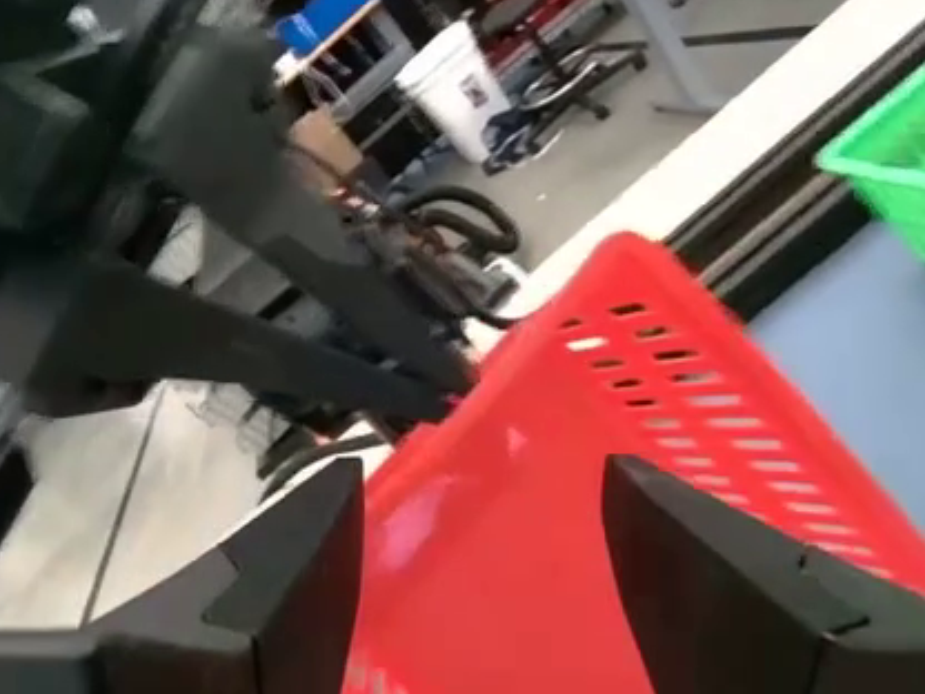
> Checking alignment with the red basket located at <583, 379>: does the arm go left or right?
Right for the red basket located at <583, 379>.
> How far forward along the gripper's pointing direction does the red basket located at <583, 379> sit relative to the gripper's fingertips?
5.3 cm.
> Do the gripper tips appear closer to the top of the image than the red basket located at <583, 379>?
No.
